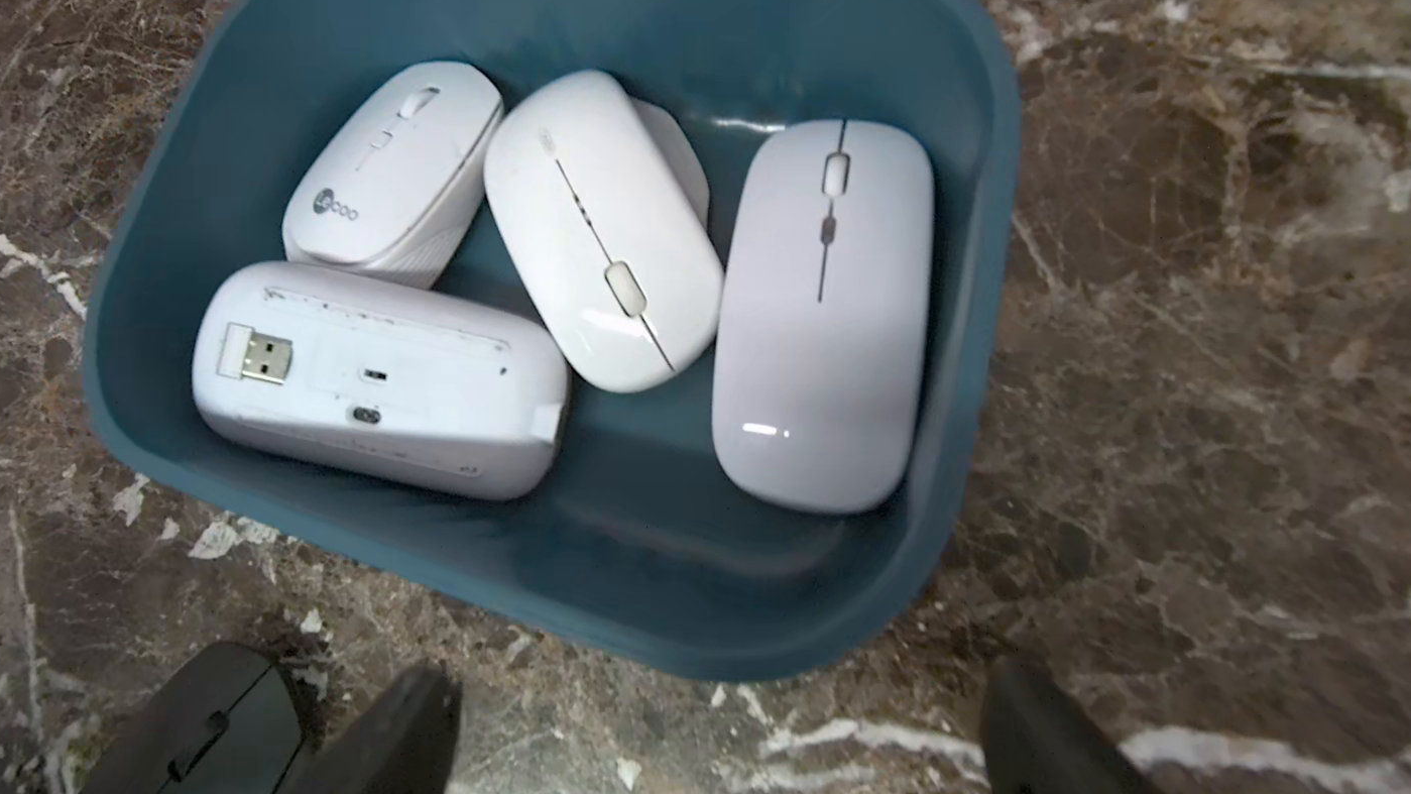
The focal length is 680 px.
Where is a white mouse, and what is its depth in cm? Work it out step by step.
Pixel: (820, 310)
Opposite edges: (798, 509), (852, 121)
Apparent span = sqrt((852 - 798)^2 + (509 - 121)^2) = 392 px
Real span ≈ 10.8 cm
Depth = focal length * real span / apparent span = 680 * 10.8 / 392 = 18.7 cm
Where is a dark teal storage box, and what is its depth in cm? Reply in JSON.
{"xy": [639, 4], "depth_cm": 20.6}
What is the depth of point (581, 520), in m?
0.210
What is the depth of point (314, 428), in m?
0.202
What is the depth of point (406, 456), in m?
0.204
